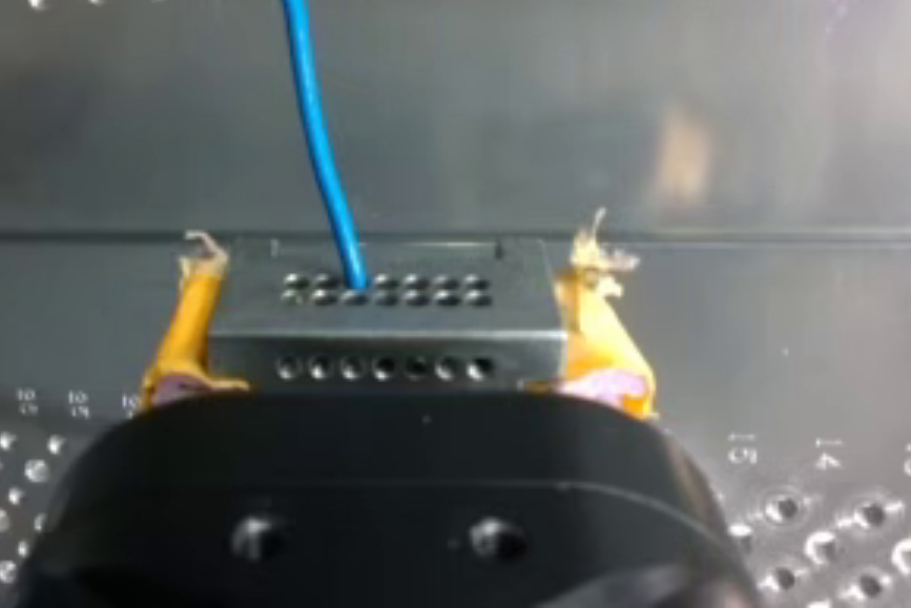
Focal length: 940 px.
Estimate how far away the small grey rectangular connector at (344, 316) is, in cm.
11.3
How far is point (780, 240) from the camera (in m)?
0.222
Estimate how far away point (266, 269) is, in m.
0.125
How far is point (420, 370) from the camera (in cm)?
11.4
